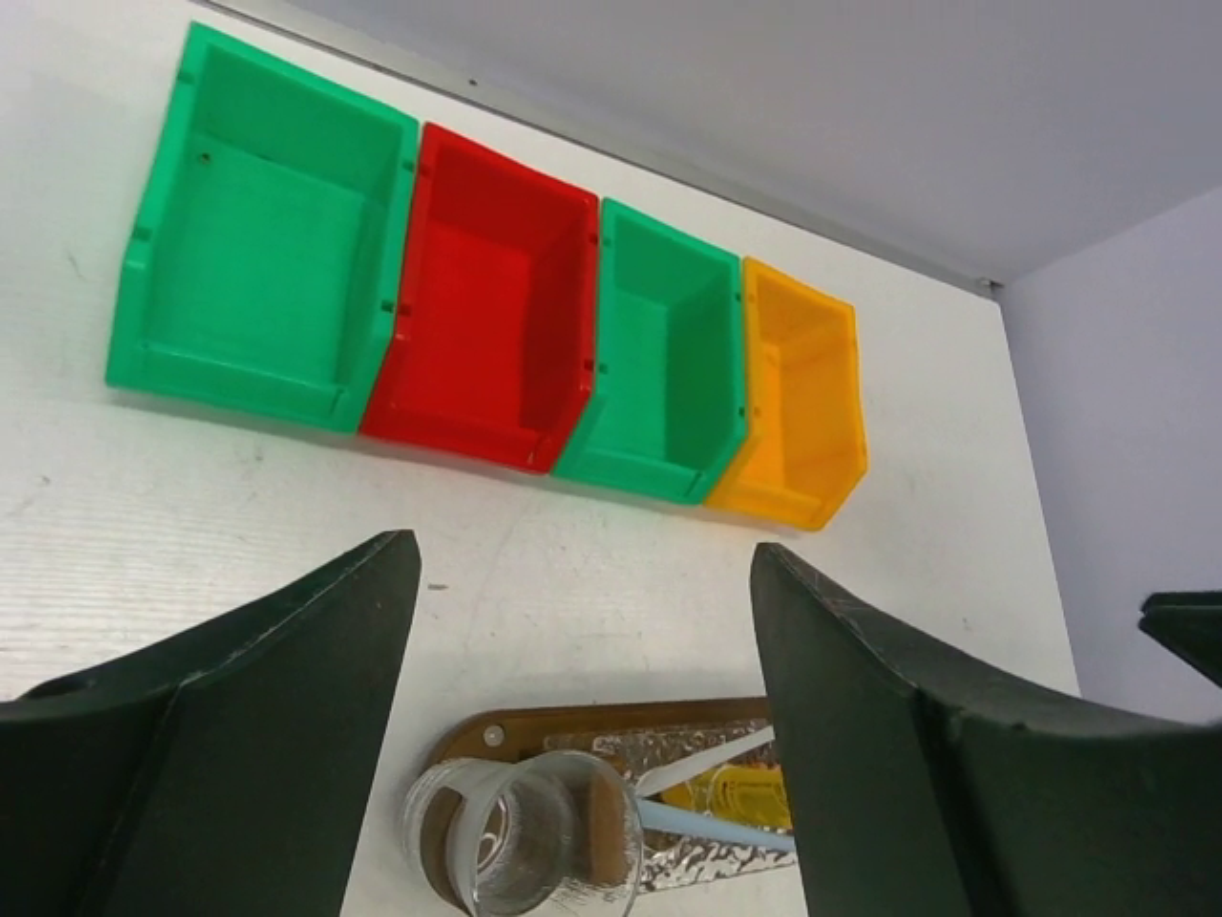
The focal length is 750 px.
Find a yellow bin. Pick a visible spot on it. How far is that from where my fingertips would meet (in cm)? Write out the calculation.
Where the fingertips would meet: at (581, 553), depth ≈ 14.9 cm
Yellow bin: at (799, 463), depth ≈ 61.4 cm
Forward = object depth − fingertip depth = 61.4 − 14.9 = 46.5 cm
Right of the fingertips ≈ 16.2 cm
Down from the fingertips ≈ -2.0 cm
Distance = √(forward² + right² + down²) = √(46.5² + 16.2² + (-2.0)²) = 49.3 cm
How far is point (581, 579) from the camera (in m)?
0.501
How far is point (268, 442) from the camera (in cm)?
41.5
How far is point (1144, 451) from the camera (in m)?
0.792
